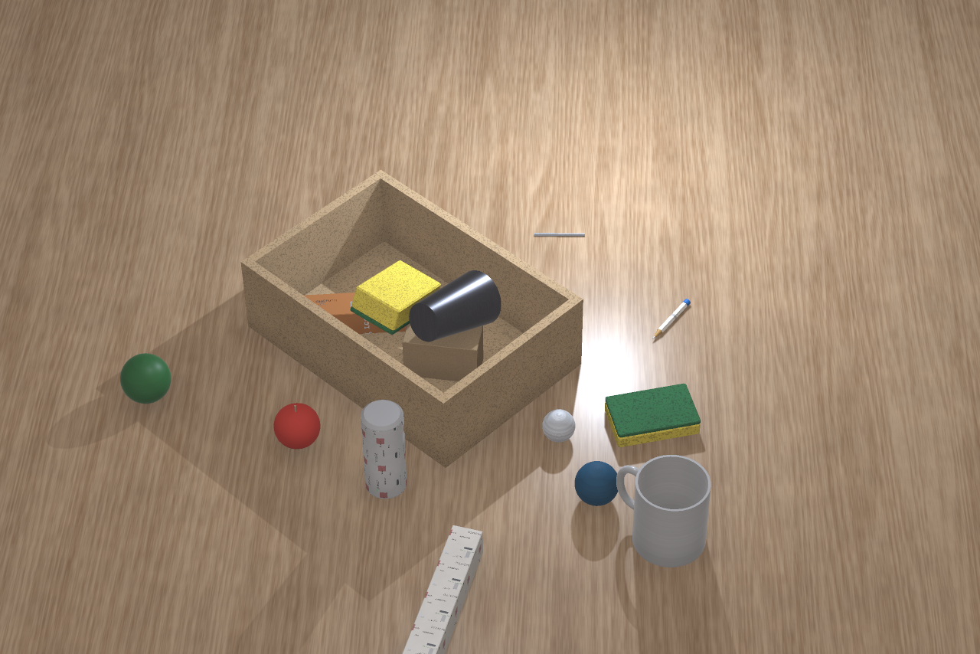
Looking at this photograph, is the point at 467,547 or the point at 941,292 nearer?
the point at 467,547

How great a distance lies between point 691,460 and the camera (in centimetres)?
278.1

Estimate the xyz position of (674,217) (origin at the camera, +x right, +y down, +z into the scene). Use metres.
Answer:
(0.266, -0.158, 3.261)

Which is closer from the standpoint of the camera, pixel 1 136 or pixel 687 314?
pixel 687 314

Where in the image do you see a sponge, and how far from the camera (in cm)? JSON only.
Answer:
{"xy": [652, 415], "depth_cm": 294.6}

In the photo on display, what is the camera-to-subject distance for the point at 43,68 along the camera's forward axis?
11.552 ft

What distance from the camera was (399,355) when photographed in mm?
3060

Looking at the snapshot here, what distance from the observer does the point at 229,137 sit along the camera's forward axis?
339.8 cm

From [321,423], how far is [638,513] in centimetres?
46.4

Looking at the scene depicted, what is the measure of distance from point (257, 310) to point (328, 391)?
0.505 feet

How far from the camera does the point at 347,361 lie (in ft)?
9.70

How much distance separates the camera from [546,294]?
299.9 centimetres

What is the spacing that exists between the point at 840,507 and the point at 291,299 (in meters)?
0.76

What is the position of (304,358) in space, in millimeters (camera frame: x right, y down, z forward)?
(-249, 43, 3039)

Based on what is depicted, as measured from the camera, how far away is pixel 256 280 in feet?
9.90

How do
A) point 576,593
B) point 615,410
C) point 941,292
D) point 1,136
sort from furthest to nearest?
1. point 1,136
2. point 941,292
3. point 615,410
4. point 576,593

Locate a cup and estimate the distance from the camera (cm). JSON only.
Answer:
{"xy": [456, 307], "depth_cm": 294.9}

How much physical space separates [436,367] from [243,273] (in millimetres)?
289

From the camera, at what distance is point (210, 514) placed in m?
2.86
